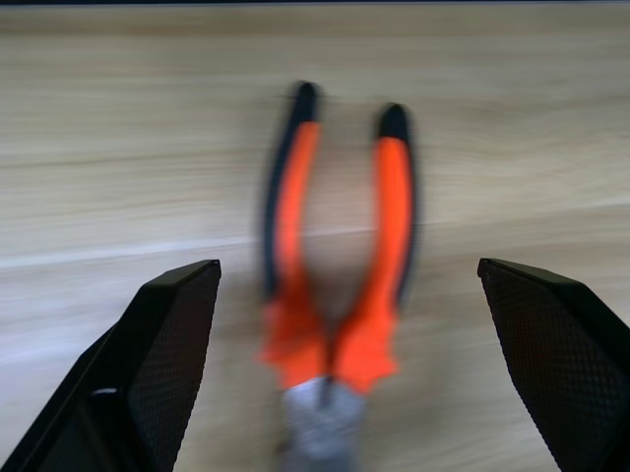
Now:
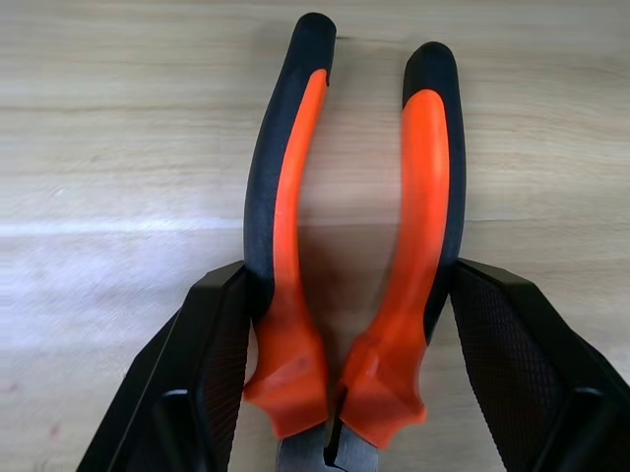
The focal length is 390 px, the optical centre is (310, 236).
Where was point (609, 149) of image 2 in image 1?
[482, 168]
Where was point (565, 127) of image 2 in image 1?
[448, 154]
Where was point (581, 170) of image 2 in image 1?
[463, 185]
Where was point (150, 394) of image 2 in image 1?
on the gripper
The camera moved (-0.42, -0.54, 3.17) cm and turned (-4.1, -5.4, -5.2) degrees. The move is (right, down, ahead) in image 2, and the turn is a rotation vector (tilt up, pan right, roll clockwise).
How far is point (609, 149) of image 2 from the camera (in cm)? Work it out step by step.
Match in image 1: (482, 168)
Lens distortion: small
Without the rotation = (482, 168) rotated by (4.1, 5.4, 5.2) degrees = (538, 153)
Disparity in x = 538 - 609 = -71 px
Pixels from centre = 538 - 310 = 228 px
Depth = (focal length · move right - pixels from centre · move ahead) / disparity = (390 · (-0.42) - 228 · 3.17) / (-71) = (-163.8 - 722.76) / (-71) = -886.56 / (-71) = 12.5 cm
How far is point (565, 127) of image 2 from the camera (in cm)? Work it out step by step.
Match in image 1: (448, 154)
Lens distortion: small
Without the rotation = (448, 154) rotated by (4.1, 5.4, 5.2) degrees = (502, 136)
Disparity in x = 502 - 565 = -63 px
Pixels from centre = 502 - 310 = 192 px
Depth = (focal length · move right - pixels from centre · move ahead) / disparity = (390 · (-0.42) - 192 · 3.17) / (-63) = (-163.8 - 608.64) / (-63) = -772.44 / (-63) = 12.3 cm
